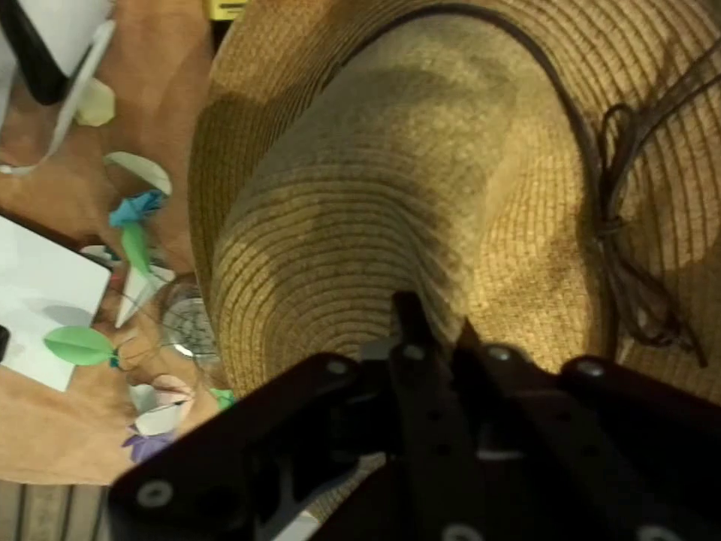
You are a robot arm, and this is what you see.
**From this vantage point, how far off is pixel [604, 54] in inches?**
about 8.8 in

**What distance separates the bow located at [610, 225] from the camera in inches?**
about 9.3 in

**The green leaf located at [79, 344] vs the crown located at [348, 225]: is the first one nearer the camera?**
no

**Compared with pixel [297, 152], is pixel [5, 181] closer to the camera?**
no

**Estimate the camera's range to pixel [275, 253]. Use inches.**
about 6.9 in

